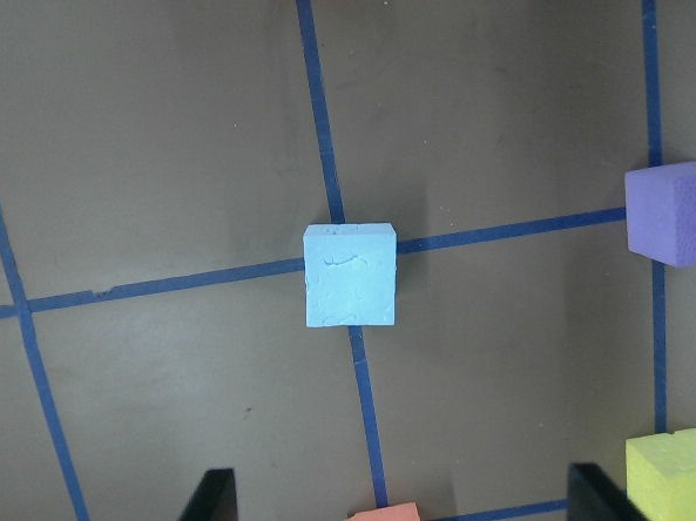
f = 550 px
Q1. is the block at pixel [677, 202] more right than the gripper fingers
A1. Yes.

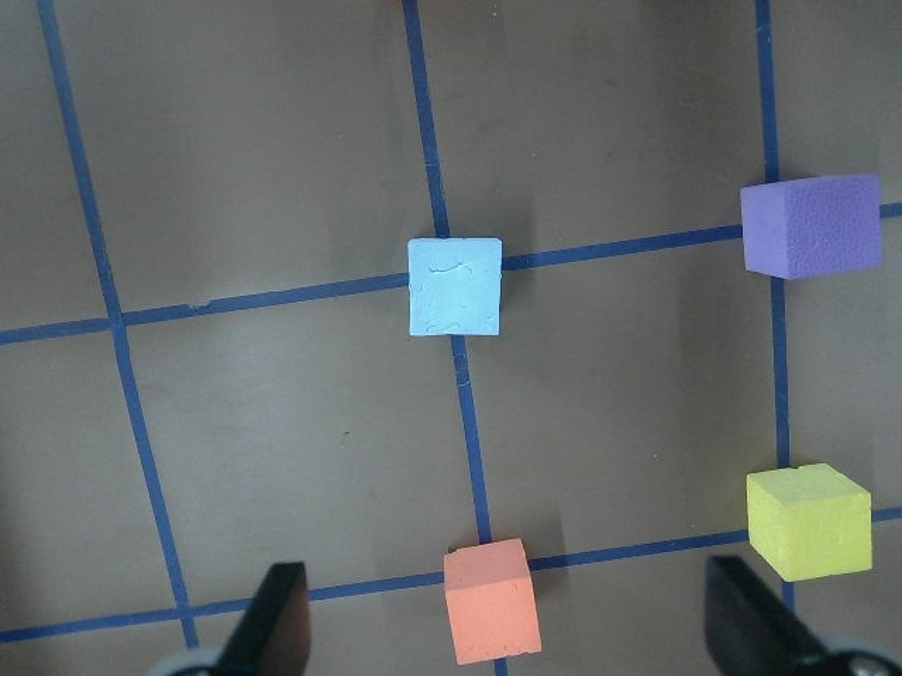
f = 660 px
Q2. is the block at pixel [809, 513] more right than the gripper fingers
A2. Yes.

